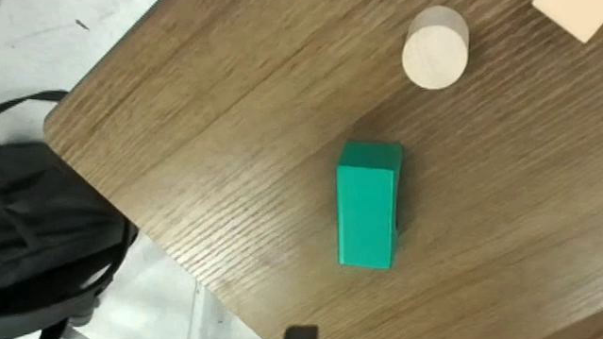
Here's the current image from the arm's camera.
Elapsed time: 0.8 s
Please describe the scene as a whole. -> A wooden tabletop with visible grain holds a green block, a pale wooden cylinder and part of a light-coloured object at the upper right edge. Beyond the table's edge, on the left, a black fabric item appears against a light-coloured floor.
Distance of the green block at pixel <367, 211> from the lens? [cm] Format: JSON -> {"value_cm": 34.8}
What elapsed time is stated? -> The stated elapsed time is 0.8 s.
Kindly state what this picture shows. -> The picture shows a green rectangular block and a pale wooden cylinder on a brown wood-grain table, with a black fabric item beside the table.
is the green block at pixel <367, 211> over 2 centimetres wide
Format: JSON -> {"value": true}
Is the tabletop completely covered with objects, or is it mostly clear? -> The tabletop is mostly clear.
